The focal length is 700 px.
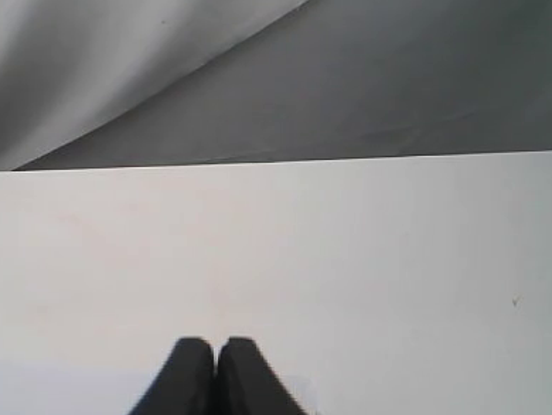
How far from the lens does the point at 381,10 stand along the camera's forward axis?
899 mm

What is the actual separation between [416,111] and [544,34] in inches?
6.80

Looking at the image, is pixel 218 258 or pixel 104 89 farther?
pixel 104 89

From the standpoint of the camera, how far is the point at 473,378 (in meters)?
0.44

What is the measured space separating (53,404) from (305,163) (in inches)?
13.65

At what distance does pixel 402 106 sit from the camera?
0.97m

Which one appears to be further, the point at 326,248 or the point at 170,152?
the point at 170,152

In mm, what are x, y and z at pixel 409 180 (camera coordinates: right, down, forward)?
(119, -24, 646)

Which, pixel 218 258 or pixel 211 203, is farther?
pixel 211 203

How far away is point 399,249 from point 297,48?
1.483 ft

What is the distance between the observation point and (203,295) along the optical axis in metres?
0.55

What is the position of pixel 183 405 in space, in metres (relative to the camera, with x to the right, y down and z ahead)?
(-0.012, 0.026, 0.089)

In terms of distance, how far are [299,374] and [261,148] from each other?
0.60 meters

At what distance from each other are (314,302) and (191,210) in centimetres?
18.6

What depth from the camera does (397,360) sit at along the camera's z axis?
46.5 cm

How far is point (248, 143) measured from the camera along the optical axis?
40.51 inches

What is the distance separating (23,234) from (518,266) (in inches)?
17.56

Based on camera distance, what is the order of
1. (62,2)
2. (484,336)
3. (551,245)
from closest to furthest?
(484,336) < (551,245) < (62,2)

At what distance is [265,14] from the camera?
914 millimetres

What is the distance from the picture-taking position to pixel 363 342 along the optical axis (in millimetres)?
483

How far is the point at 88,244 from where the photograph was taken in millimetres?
636

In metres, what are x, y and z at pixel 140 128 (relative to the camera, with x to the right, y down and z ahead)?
(-0.202, -0.119, 1.032)

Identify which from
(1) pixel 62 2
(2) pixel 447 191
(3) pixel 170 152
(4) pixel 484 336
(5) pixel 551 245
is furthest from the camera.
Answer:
(3) pixel 170 152
